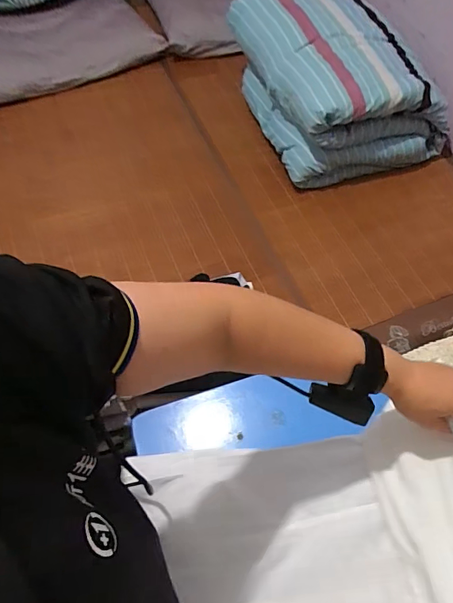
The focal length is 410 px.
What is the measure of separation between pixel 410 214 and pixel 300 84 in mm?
498

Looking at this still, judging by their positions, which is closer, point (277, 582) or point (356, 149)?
point (277, 582)

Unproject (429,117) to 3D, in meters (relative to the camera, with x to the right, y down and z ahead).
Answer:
(0.621, -0.544, 1.252)

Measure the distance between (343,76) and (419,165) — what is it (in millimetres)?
403

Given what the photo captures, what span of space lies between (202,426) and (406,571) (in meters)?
0.327

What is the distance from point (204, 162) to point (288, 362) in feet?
4.316

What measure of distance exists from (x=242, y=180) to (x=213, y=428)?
1193mm

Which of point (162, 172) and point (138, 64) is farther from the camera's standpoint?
point (138, 64)

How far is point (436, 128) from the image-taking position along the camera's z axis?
52.23 inches

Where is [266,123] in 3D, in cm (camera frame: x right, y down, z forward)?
(15.5, -58.6, 150.4)

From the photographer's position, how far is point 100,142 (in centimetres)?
169.8

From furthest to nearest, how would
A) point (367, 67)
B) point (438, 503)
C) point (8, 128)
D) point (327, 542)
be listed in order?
point (8, 128) > point (367, 67) > point (327, 542) > point (438, 503)

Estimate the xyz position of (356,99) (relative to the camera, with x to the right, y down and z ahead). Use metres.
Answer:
(0.370, -0.541, 1.181)

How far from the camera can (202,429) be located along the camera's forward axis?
0.584 m

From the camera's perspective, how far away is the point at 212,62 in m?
1.931

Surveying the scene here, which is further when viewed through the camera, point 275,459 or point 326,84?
point 326,84

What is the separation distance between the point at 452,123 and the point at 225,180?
31.10 inches

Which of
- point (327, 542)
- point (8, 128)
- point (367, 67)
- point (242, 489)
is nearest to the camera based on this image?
point (327, 542)

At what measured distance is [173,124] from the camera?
164.5cm

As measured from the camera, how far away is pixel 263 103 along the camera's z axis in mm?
1477

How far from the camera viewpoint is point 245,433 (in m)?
0.574

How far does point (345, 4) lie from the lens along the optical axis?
55.90 inches

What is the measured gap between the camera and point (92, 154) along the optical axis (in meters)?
1.696
